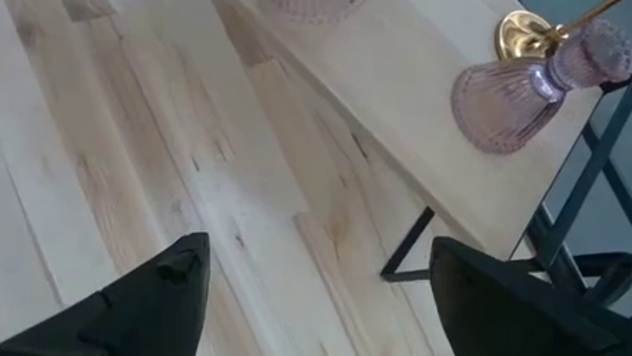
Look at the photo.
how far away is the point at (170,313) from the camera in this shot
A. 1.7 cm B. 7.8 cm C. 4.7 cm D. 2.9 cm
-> B. 7.8 cm
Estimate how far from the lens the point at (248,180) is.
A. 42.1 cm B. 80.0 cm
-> A. 42.1 cm
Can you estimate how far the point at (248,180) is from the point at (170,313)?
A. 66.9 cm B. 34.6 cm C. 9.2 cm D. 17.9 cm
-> B. 34.6 cm
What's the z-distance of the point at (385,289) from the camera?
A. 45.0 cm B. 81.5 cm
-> A. 45.0 cm
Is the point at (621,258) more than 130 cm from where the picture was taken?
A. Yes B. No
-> B. No
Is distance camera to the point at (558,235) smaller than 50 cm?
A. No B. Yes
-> B. Yes
